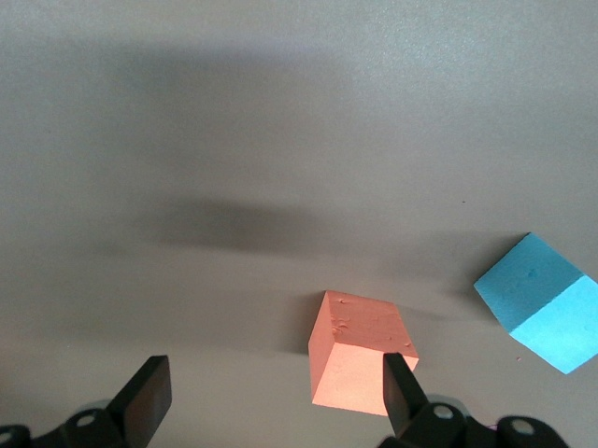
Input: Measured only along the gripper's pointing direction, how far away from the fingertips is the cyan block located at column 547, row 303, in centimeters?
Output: 6.2 centimeters.
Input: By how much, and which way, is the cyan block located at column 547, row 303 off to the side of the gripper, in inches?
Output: Right by 6.6 inches.
